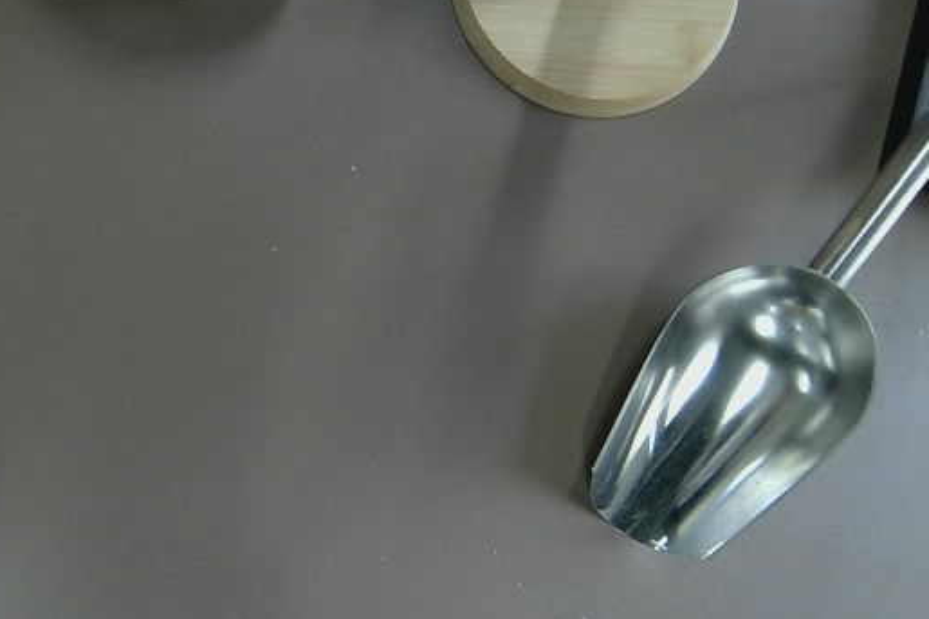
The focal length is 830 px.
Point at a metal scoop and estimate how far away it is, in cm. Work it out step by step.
Pixel: (754, 381)
Edges: (722, 274), (861, 413)
Size in pixels = sqrt((861 - 722)**2 + (413 - 274)**2) = 197 px
Real size ~ 8.9 cm
Distance = focal length * real size / size in pixels = 830 * 8.9 / 197 = 37.5 cm
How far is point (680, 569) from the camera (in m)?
0.408
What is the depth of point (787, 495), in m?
0.414
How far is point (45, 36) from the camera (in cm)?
41.1
